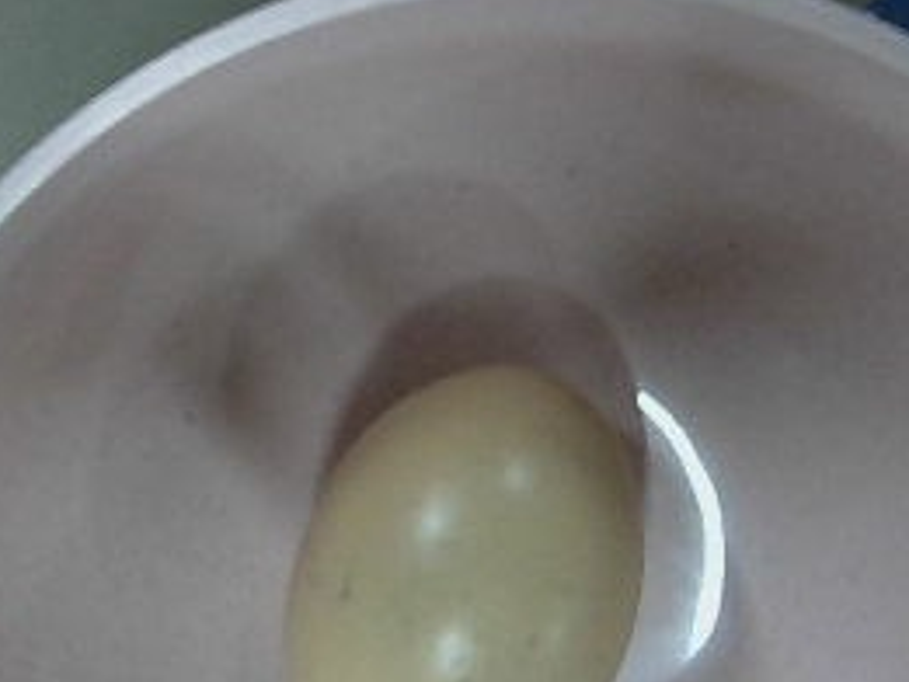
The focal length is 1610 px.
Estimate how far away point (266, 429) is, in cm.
21.5
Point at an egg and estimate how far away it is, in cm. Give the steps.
Location: (471, 558)
Edges: (303, 538), (621, 652)
Size in the image = √((621 − 303)² + (652 − 538)²) = 338 px
Actual size ≈ 4.0 cm
Distance = focal length × actual size / size in the image = 1610 × 4.0 / 338 = 19.1 cm
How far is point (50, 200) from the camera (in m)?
0.157
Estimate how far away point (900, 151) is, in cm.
15.9
